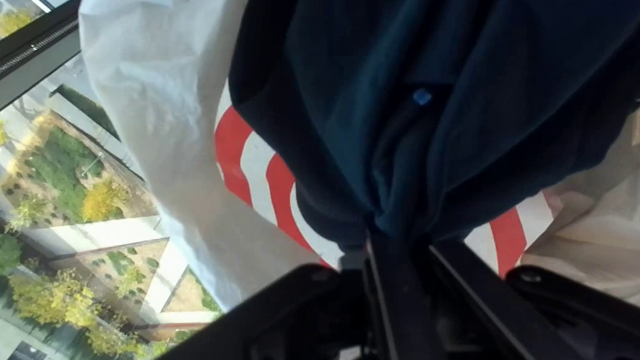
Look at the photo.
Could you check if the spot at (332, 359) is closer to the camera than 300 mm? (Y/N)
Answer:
Y
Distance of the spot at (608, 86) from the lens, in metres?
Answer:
About 0.159 m
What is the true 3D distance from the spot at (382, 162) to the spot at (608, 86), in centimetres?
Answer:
About 8.5 cm
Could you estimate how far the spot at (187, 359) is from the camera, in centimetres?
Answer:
About 8.6 cm
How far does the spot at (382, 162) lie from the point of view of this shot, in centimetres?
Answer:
About 14.5 cm
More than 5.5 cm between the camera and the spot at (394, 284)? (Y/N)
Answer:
Y
